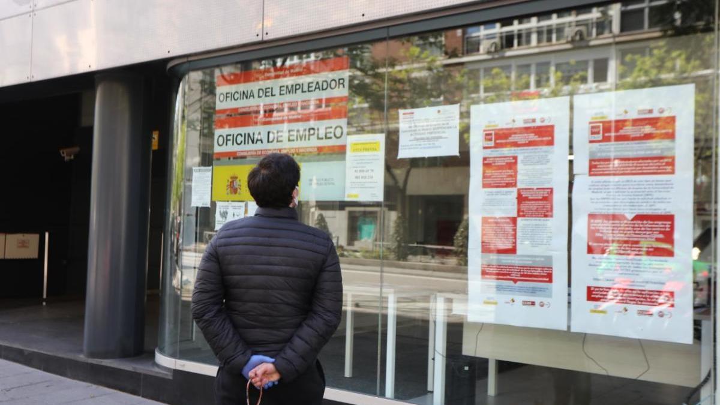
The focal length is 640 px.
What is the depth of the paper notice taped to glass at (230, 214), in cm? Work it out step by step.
Edges: (214, 215), (245, 215)
True size ~ 29.1 cm
Apparent size = 245 - 214 = 31 px
Depth = focal length * true size / apparent size = 640 * 29.1 / 31 = 600.8 cm
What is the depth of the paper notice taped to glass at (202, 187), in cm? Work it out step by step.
Edges: (202, 166), (200, 207)
True size ~ 40.5 cm
Apparent size = sqrt((202 - 200)**2 + (207 - 166)**2) = 41 px
Depth = focal length * true size / apparent size = 640 * 40.5 / 41 = 632.2 cm
